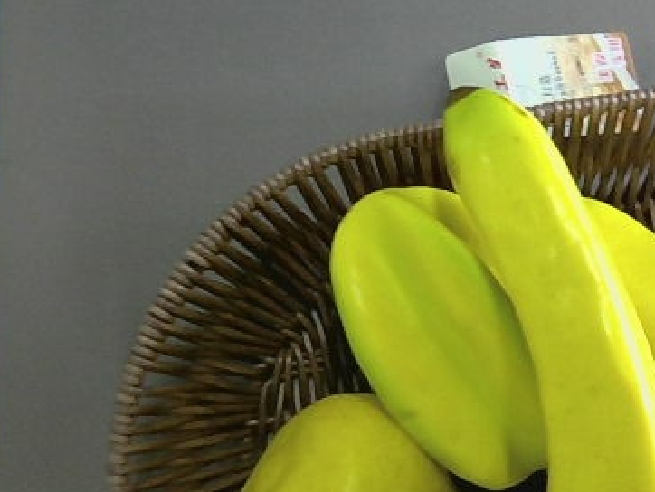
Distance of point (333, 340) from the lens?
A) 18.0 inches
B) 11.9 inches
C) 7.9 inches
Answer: B
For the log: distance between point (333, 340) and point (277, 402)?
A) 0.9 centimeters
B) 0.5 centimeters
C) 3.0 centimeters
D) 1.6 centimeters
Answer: C
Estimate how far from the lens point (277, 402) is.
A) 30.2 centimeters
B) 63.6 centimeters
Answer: A
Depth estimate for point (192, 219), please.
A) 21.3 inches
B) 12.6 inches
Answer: B
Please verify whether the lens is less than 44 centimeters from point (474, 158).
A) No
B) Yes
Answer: B
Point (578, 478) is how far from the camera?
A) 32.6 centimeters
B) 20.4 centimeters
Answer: B
